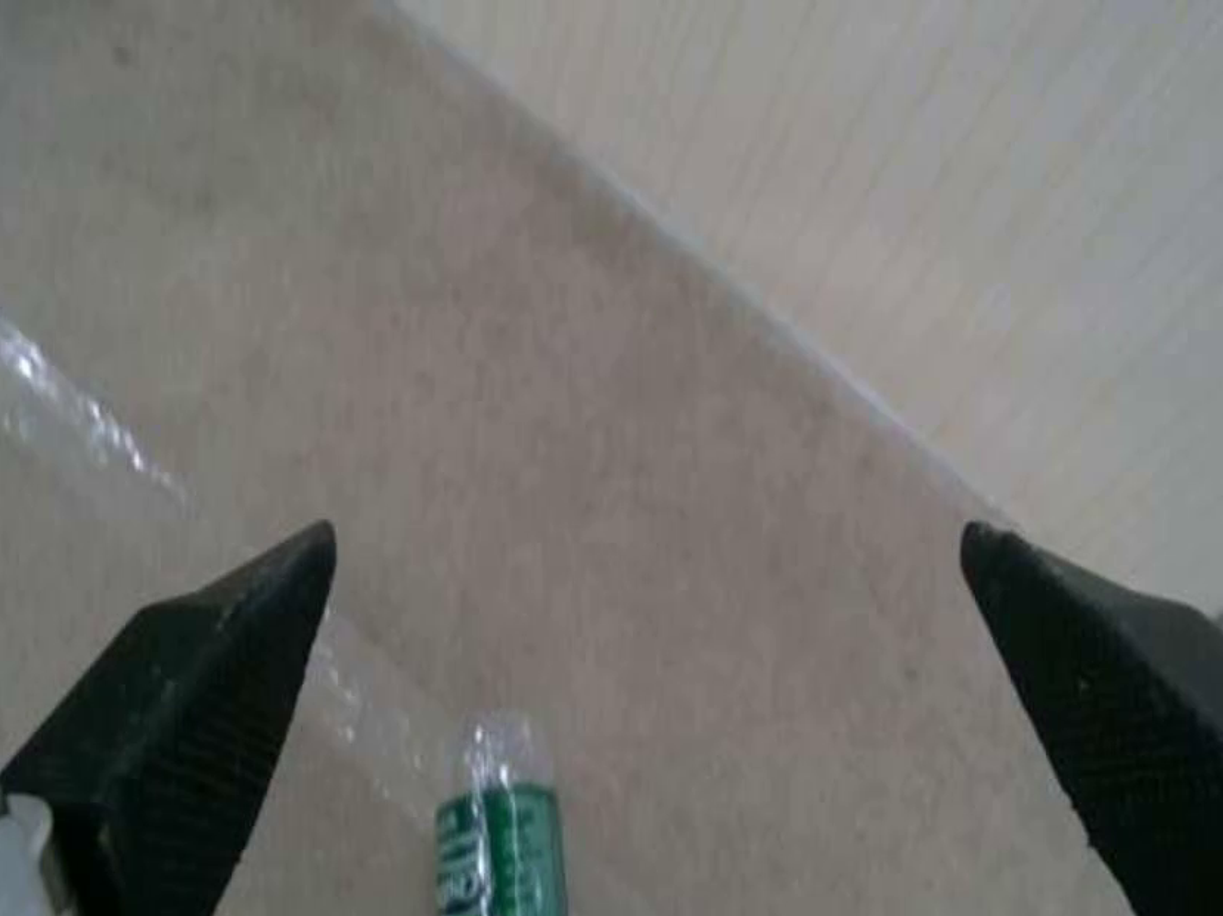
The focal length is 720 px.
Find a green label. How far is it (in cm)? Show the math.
Location: (499, 835)
Opposite edges: (437, 880), (562, 870)
Span in the image = √((562 − 437)² + (880 − 870)²) = 125 px
True span ≈ 5.7 cm
Depth = focal length × true span / span in the image = 720 × 5.7 / 125 = 32.8 cm
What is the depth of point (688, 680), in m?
0.45
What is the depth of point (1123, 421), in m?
0.54
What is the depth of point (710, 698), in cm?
44.8
